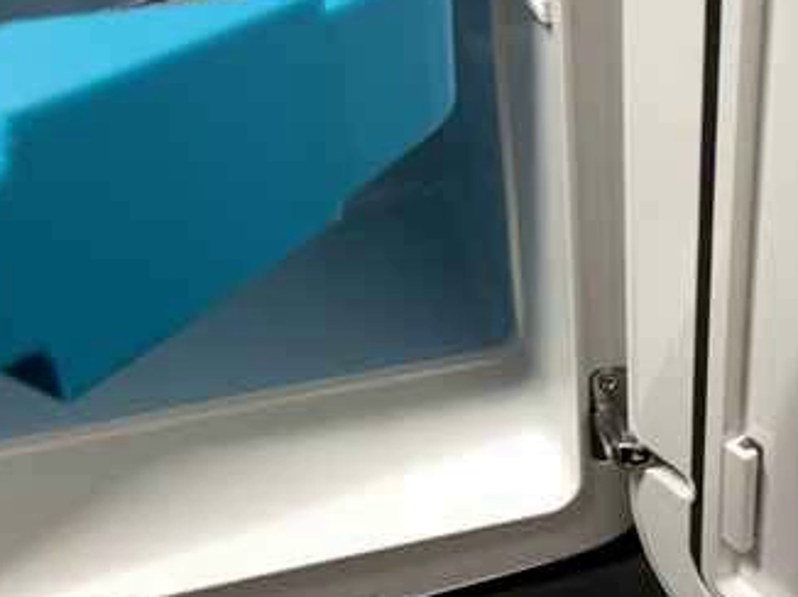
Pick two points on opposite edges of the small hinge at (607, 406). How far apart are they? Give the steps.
Actual size ≈ 2.9 cm
Opposite edges: (596, 370), (626, 466)
Apparent size = √((626 - 596)² + (466 - 370)²) = 101 px
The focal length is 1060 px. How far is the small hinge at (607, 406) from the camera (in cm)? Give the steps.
Distance = focal length · actual size / apparent size = 1060 · 2.9 / 101 = 30.4 cm
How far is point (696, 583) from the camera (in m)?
0.306
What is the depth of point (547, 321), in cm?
34.7
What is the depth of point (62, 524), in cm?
33.8
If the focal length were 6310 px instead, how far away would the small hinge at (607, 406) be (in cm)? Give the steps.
Distance = focal length · actual size / apparent size = 6310 · 2.9 / 101 = 181.2 cm
